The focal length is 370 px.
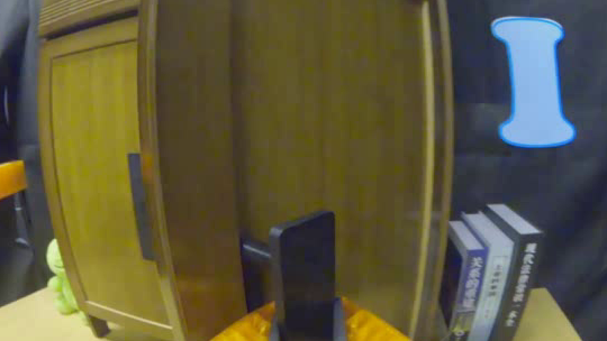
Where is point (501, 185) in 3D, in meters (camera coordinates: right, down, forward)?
(0.419, 0.040, 0.681)

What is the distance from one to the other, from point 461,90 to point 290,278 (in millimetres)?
690

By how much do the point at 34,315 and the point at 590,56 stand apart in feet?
4.61

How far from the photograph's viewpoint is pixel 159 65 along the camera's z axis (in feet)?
0.41

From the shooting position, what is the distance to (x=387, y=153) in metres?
0.28

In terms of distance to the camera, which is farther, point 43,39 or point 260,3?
point 43,39

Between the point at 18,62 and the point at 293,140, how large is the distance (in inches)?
39.08

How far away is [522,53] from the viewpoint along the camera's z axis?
0.62m

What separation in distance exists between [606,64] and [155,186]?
2.916ft

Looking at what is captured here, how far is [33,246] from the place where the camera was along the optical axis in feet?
2.71

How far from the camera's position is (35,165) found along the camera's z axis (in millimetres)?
760

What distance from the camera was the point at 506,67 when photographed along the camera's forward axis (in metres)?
0.64

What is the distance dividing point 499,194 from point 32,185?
1150mm

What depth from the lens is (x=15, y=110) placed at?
0.75 metres

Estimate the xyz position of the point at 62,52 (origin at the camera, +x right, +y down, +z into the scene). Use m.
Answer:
(-0.360, -0.195, 0.422)

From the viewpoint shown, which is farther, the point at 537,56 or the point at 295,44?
the point at 537,56

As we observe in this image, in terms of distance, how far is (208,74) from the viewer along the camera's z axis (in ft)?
0.47

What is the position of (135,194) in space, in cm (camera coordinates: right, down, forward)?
(-19.4, 3.3, 38.4)

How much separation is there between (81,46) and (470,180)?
2.481 feet

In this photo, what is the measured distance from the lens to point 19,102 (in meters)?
0.75

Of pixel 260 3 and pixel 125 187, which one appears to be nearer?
pixel 260 3

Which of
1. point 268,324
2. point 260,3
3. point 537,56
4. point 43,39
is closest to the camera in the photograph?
point 268,324

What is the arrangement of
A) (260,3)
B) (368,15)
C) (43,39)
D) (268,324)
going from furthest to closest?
(43,39) → (368,15) → (260,3) → (268,324)
